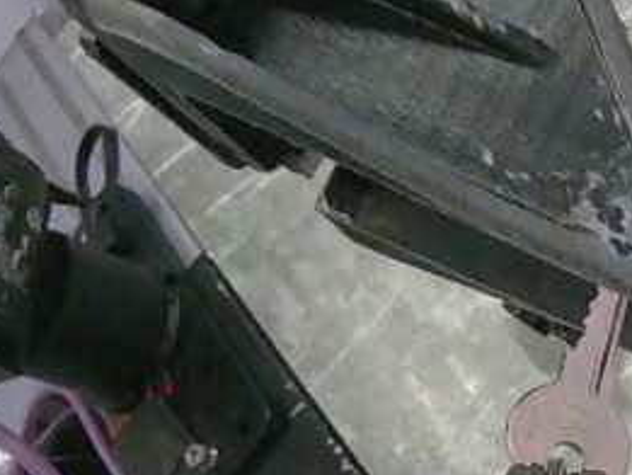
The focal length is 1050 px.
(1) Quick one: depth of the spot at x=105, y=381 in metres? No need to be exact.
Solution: Close to 0.49 m.
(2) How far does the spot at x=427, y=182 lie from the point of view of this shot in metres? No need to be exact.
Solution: Its depth is about 0.14 m.
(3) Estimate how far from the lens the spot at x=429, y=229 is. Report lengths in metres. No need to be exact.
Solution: 0.19 m from the camera.
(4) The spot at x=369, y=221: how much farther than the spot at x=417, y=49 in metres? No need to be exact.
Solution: My estimate is 0.05 m.
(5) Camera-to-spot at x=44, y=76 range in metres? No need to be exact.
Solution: 0.70 m, roughly.
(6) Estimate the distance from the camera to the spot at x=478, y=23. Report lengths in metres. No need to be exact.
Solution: About 0.14 m from the camera.
